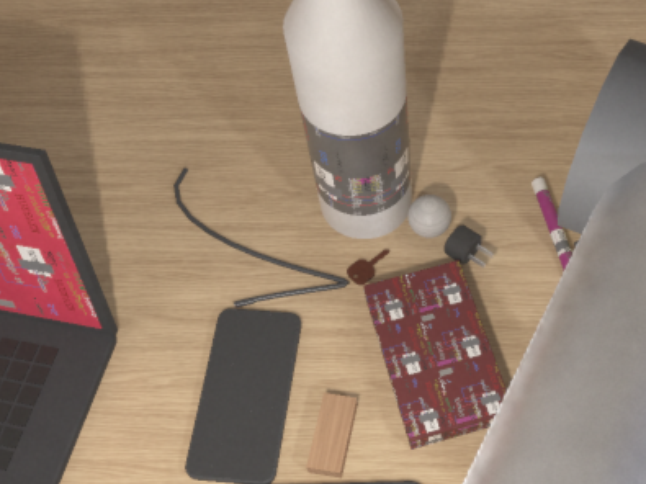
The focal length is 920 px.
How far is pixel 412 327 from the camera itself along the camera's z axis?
30.47 inches

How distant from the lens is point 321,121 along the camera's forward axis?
719 millimetres

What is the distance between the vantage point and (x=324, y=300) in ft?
2.707

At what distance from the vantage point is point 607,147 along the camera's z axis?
403 millimetres

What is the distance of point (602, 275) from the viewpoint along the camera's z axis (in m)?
0.356

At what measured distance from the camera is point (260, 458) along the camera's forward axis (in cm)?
74.6

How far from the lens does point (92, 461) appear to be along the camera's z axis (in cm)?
77.1

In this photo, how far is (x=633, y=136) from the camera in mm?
398

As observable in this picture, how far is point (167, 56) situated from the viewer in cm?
100.0
